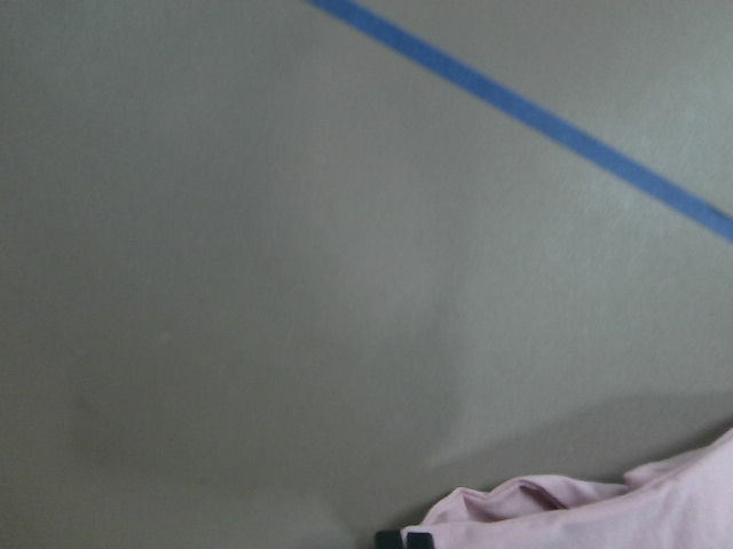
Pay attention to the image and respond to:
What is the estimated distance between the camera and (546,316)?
217 millimetres

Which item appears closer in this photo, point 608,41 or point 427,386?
point 427,386

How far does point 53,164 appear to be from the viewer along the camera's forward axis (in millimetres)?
202

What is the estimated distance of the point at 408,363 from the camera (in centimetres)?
20.6

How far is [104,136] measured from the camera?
206 mm

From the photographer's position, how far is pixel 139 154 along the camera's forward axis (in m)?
0.21

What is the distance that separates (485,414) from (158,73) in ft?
0.61

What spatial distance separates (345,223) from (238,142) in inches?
2.10

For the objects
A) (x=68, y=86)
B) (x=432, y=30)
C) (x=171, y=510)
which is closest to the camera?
(x=171, y=510)

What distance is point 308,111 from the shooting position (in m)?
0.22

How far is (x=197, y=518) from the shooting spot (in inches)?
7.35

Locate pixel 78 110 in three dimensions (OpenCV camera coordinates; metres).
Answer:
(-0.112, -0.065, 0.207)

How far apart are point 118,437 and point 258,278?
2.94 inches

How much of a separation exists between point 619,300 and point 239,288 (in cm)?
15.5

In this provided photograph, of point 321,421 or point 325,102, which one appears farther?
point 325,102

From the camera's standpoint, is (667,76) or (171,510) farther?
(667,76)

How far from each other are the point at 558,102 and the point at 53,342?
0.23 metres

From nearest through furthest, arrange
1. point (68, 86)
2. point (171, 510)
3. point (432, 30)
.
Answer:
point (171, 510)
point (68, 86)
point (432, 30)

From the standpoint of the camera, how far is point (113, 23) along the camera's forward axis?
0.21m

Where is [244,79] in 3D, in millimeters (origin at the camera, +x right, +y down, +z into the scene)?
(-50, -81, 217)

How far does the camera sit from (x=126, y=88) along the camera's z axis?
21.1 cm

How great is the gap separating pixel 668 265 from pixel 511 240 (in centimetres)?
7.1

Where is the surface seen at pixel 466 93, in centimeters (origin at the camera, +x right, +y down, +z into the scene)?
(4.3, -8.0, 23.0)
